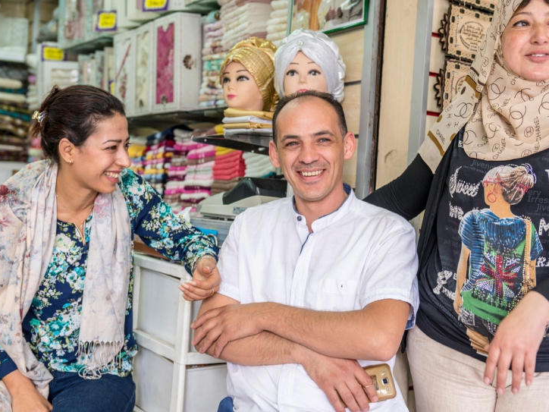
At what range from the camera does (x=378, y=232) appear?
1.71 meters

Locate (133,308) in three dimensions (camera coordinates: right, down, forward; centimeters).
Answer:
(-54, 39, 232)

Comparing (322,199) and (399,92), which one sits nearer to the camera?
(322,199)

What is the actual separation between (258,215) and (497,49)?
0.84 meters

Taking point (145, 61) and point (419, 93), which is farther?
point (145, 61)

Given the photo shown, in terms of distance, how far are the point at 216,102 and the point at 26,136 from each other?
94.6 inches

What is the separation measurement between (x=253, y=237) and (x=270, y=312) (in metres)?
0.29

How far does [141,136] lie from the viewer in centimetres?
472

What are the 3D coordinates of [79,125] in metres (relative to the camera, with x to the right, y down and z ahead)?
(-0.62, -0.25, 1.94)

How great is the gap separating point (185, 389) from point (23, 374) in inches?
20.1

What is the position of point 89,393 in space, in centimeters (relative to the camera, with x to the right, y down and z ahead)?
(-58, 59, 193)

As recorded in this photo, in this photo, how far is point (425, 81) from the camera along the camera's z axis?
6.94ft

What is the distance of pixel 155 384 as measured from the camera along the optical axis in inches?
86.5

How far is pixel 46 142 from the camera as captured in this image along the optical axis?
6.63 feet

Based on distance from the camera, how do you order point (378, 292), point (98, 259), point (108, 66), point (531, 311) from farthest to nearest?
point (108, 66) > point (98, 259) > point (378, 292) > point (531, 311)

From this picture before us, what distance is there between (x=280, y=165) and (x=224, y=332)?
0.52 meters

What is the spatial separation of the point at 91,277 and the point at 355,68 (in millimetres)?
1244

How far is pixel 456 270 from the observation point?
1.57 meters

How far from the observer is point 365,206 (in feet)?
5.94

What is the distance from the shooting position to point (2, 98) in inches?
190

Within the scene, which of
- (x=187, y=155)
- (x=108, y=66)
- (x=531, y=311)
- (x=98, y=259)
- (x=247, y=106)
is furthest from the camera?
(x=108, y=66)

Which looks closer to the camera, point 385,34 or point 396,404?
point 396,404

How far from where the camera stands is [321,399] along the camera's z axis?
1.61 metres
